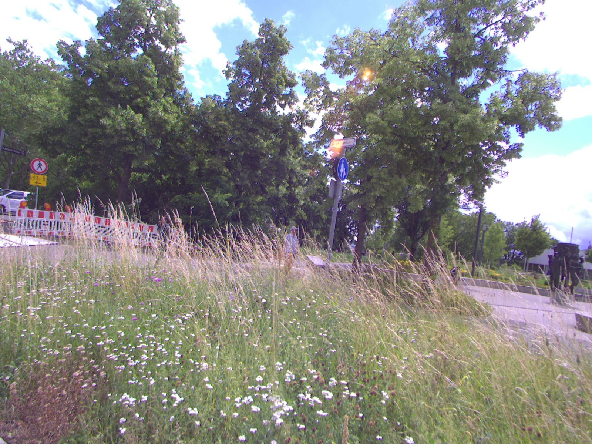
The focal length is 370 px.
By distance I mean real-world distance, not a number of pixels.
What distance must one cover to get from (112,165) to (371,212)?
12.9 metres

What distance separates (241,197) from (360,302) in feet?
48.2

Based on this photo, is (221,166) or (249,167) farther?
(249,167)

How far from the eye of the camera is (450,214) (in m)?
12.1

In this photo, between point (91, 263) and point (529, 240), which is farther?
point (529, 240)

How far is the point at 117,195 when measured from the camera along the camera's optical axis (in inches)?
747

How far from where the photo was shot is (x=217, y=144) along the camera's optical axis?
17711mm

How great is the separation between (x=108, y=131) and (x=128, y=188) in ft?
15.2

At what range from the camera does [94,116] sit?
15.4 metres

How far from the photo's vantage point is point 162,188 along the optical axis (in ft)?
66.4

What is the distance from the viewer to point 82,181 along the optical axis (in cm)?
2048

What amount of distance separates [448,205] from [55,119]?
18589mm

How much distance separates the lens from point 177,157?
17222 millimetres

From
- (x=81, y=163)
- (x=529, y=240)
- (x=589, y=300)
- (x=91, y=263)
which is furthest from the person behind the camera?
(x=529, y=240)

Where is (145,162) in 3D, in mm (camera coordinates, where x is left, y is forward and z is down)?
(6340, 15196, -2381)

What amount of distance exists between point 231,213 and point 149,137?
4928 mm

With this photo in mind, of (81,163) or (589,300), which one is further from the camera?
(589,300)

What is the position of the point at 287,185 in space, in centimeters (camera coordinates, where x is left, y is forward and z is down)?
(44, 1826, -172)

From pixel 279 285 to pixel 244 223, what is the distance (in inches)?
533

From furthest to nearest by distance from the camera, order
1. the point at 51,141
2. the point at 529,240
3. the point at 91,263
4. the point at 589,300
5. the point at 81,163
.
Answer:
the point at 529,240 → the point at 589,300 → the point at 81,163 → the point at 51,141 → the point at 91,263

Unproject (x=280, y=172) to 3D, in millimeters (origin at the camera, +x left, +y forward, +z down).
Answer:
(804, 18652, -2428)

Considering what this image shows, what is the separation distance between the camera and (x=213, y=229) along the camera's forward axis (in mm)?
16634

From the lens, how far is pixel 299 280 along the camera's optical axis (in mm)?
5426
